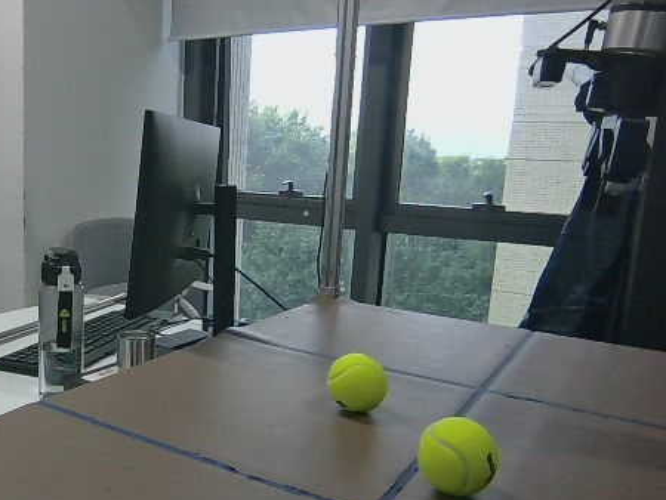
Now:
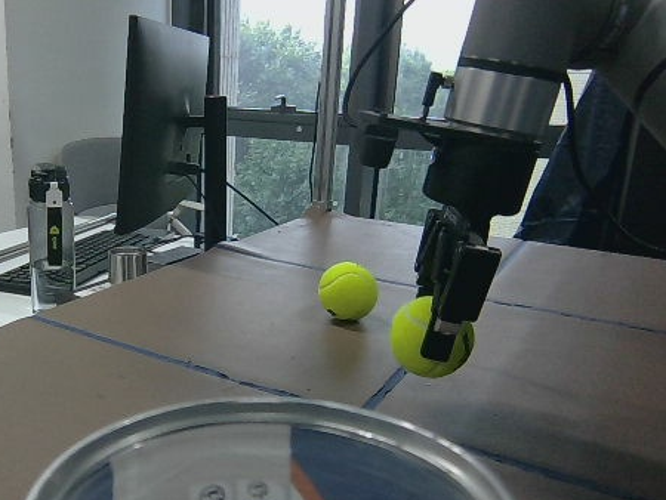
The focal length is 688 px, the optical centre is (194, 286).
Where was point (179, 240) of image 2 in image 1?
[187, 322]
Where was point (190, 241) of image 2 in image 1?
[198, 324]
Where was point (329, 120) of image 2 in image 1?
[336, 208]
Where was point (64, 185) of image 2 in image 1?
[76, 269]
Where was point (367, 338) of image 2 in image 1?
[377, 431]
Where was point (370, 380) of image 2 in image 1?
[381, 477]
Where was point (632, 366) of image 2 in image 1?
[648, 466]
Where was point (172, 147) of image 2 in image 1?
[182, 232]
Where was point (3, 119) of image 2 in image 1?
[17, 199]
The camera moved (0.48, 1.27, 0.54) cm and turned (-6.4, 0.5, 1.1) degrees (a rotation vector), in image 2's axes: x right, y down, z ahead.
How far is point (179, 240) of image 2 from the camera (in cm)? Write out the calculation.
In image 1: (187, 322)
Lens distortion: small
Without the rotation = (187, 322) rotated by (6.4, -0.5, -1.1) degrees = (181, 245)
Disparity in y = 245 - 240 = 5 px, too small to triangulate
Depth by eye ≈ 153.0 cm
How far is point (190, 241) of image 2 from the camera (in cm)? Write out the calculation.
In image 1: (198, 324)
Lens distortion: small
Without the rotation = (198, 324) rotated by (6.4, -0.5, -1.1) degrees = (192, 247)
Disparity in y = 247 - 241 = 6 px, too small to triangulate
Depth by eye ≈ 151.7 cm
